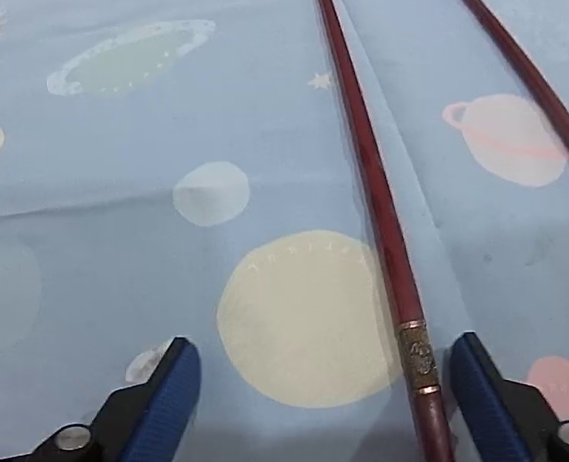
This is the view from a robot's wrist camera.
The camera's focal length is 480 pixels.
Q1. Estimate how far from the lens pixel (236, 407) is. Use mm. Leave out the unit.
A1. 118

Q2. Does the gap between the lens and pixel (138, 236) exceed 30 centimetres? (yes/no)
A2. no

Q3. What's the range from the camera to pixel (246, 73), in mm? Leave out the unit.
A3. 172

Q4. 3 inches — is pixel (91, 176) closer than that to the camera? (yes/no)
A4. no

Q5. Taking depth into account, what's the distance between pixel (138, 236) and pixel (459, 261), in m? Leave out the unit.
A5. 0.10

